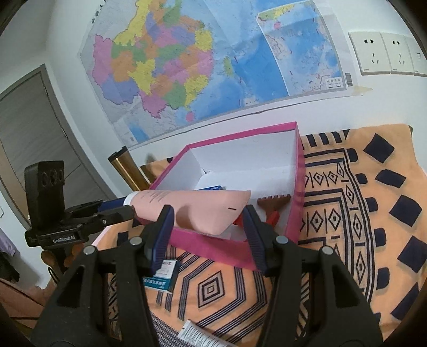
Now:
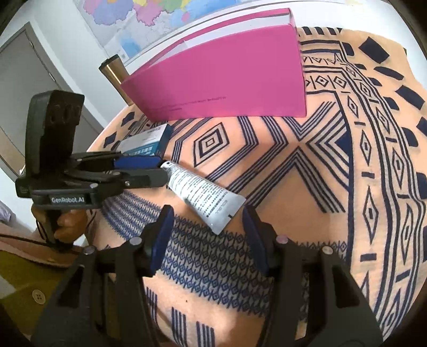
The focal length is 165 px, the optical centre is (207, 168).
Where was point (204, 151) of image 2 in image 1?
[206, 296]
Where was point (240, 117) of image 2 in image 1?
[236, 267]
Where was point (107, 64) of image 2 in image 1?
[117, 158]
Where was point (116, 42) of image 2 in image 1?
[124, 124]
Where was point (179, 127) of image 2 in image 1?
[187, 262]
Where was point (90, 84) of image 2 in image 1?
[101, 151]
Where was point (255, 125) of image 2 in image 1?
[247, 280]
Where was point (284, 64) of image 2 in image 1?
hidden
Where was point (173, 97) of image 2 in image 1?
[180, 243]
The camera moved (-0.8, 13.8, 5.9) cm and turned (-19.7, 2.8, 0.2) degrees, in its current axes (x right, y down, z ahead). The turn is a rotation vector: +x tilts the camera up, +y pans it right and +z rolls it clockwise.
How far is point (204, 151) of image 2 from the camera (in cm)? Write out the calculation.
Same point in image 1: (206, 296)
Lens distortion: too large to triangulate
Depth ≈ 19.1 cm
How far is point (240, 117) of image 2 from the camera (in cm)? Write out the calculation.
Same point in image 1: (236, 267)
Lens distortion: too large to triangulate
Depth ≈ 20.4 cm
